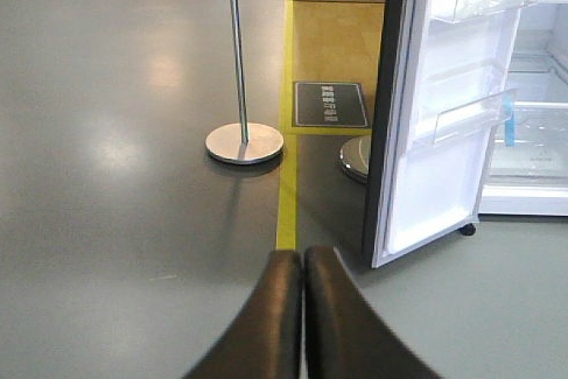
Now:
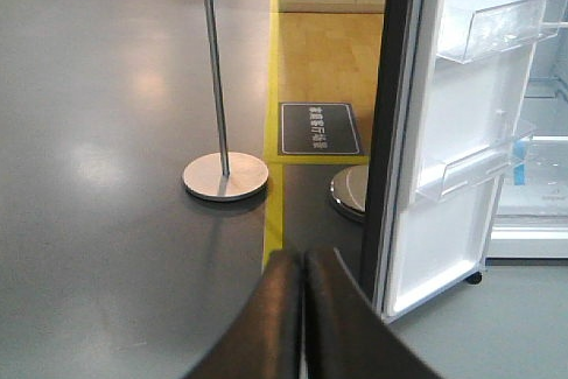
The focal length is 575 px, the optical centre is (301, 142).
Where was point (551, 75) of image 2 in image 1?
[544, 51]
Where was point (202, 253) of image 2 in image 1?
[223, 206]
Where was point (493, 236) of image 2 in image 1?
[485, 193]
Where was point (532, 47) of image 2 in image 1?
[517, 14]
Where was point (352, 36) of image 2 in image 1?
[363, 23]
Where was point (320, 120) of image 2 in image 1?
[331, 97]
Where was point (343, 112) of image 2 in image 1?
[353, 90]
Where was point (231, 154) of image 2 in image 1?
[250, 124]
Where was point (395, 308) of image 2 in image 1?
[396, 246]
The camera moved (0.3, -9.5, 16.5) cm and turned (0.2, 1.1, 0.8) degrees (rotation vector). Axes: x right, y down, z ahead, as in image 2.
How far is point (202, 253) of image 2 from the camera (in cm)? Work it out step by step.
Match in image 1: (223, 206)
Lens distortion: small
Corrected for the turn = (223, 206) rotated by (-0.2, -1.1, -0.8) degrees = (213, 209)
Disparity in y = 209 - 253 = -44 px
Pixels from centre = 209 - 142 = 67 px
Depth = (focal length * move down - pixels from centre * move ahead) / disparity = (575 * (-9.5) - 67 * 16.5) / (-44) = (-5462.5 - 1105.5) / (-44) = -6568 / (-44) = 149.3 cm
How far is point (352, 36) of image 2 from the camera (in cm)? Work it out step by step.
Match in image 1: (363, 23)
Lens distortion: small
Corrected for the turn = (363, 23) rotated by (-0.2, -1.1, -0.8) degrees = (350, 25)
Disparity in y = 25 - 36 = -11 px
Pixels from centre = 25 - 142 = -117 px
Depth = (focal length * move down - pixels from centre * move ahead) / disparity = (575 * (-9.5) - (-117) * 16.5) / (-11) = (-5462.5 - (-1930.5)) / (-11) = -3532 / (-11) = 321.1 cm
